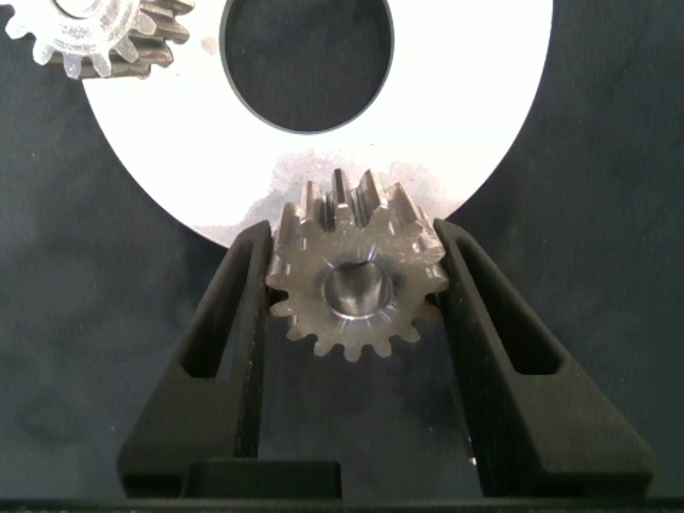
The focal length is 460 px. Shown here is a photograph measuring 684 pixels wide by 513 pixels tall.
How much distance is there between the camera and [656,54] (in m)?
0.142

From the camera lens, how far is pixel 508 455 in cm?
7.5

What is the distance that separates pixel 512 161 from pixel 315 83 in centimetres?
6.7

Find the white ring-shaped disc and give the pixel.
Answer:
(470, 86)

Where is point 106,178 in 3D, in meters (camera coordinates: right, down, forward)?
(-0.081, -0.027, 0.153)

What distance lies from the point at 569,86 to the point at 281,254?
10.5cm

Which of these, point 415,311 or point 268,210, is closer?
point 415,311

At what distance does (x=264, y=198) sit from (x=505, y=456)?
10.2 cm

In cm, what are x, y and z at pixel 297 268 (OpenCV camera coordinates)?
(-1.0, 0.3, 10.2)

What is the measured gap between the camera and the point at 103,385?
0.608ft

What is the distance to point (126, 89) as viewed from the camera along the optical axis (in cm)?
13.3

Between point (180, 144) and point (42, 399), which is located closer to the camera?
point (180, 144)

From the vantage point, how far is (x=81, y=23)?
100mm

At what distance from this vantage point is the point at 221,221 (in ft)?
0.496

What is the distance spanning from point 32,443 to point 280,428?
11.4cm

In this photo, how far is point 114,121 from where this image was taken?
137mm

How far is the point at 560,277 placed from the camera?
0.168 m

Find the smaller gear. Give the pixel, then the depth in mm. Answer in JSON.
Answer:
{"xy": [352, 285], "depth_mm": 112}
